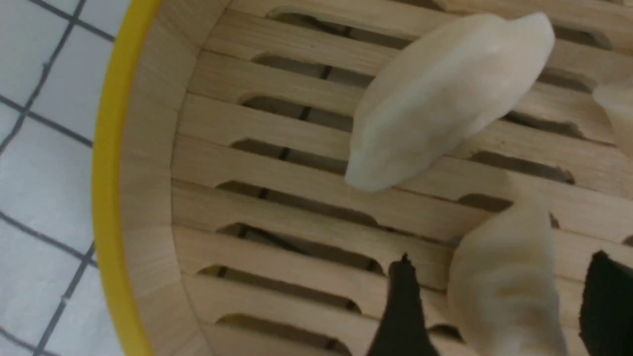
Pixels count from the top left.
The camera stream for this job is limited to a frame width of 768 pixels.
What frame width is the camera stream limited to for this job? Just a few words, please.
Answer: 768 pixels
The point at (343, 330) — depth?
Answer: 14.0 cm.
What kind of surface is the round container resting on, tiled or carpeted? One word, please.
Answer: Tiled
Say the depth of the point at (421, 278).
Answer: 14.0 cm.
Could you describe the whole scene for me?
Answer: A round, light wood-coloured steamer basket with a yellow rim fills most of the view, and a few cream dumpling-like pieces lie on its slatted base. White tiles with dark grout lines show on the left. Dark, blurry gripper tips reach in from the bottom, on either side of one of the pieces.
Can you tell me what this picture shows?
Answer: It shows pale dumpling-shaped pieces in a round slatted steamer basket, with dark gripper tips at the bottom edge.
Work out which of the point at (8, 31) and the dumpling at pixel (504, 292) is closer to the camera.
Answer: The dumpling at pixel (504, 292).
